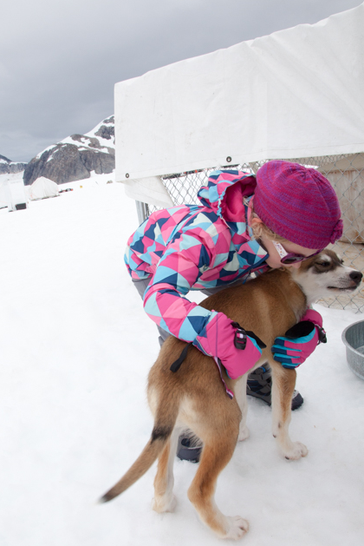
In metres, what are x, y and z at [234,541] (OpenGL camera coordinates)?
(0.22, -1.11, -1.41)

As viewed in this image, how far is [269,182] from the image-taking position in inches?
56.5

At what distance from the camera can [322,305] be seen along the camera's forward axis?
3439 millimetres

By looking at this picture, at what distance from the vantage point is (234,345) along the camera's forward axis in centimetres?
133

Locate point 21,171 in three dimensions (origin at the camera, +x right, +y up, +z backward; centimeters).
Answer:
(-3181, 2006, -6903)

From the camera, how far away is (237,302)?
5.49 ft

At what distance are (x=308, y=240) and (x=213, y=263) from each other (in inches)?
18.2

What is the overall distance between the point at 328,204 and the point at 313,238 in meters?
0.15

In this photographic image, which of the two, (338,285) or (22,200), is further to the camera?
(22,200)

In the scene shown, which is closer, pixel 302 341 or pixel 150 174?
pixel 302 341

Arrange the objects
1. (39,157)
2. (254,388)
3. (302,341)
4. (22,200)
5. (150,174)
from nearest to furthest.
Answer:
(302,341) → (254,388) → (150,174) → (22,200) → (39,157)

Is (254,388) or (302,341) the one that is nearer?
(302,341)

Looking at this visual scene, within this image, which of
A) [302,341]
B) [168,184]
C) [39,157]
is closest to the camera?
[302,341]

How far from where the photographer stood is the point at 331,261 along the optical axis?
73.2 inches

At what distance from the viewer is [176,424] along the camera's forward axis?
4.66 ft

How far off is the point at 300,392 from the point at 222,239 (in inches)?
51.0

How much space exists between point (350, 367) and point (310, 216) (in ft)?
4.72

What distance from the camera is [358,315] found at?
3141 mm

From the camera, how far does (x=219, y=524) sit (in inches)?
53.9

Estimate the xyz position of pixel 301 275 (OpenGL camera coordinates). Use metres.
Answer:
(0.64, -0.01, -1.86)

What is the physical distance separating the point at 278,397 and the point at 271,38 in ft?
8.48

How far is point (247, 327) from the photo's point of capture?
5.31ft

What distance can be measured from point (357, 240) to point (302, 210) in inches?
154
